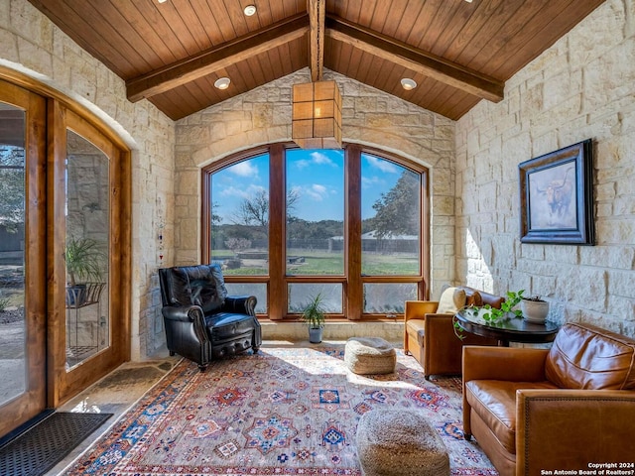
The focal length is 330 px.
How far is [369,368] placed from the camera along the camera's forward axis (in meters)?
3.29

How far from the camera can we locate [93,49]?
2.86 metres

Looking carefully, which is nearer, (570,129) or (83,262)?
(570,129)

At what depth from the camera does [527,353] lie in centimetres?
224

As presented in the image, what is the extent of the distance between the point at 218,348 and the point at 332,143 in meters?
2.42

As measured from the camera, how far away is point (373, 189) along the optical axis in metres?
4.69

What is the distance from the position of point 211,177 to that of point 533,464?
450cm

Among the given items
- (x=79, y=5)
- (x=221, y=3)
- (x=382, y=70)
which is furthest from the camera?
(x=382, y=70)

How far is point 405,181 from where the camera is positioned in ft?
15.5

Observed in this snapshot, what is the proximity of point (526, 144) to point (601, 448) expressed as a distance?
100 inches

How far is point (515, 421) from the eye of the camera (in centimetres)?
170

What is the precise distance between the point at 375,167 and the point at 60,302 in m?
3.90

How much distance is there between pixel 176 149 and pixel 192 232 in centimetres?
118

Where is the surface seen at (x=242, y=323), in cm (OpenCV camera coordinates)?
(-84, 96, 368)

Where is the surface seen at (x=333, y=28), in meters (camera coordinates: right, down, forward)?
(0.17, -2.20, 3.44)

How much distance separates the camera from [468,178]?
14.0ft

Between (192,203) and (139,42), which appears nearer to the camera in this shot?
(139,42)

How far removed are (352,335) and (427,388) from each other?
1.54 m

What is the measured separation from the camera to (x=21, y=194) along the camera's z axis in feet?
8.04

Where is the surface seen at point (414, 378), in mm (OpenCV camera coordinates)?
(960, 1393, 3258)

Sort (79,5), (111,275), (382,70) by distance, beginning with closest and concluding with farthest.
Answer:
(79,5) < (111,275) < (382,70)

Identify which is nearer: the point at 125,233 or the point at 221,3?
the point at 221,3

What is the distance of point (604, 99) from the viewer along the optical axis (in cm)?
232
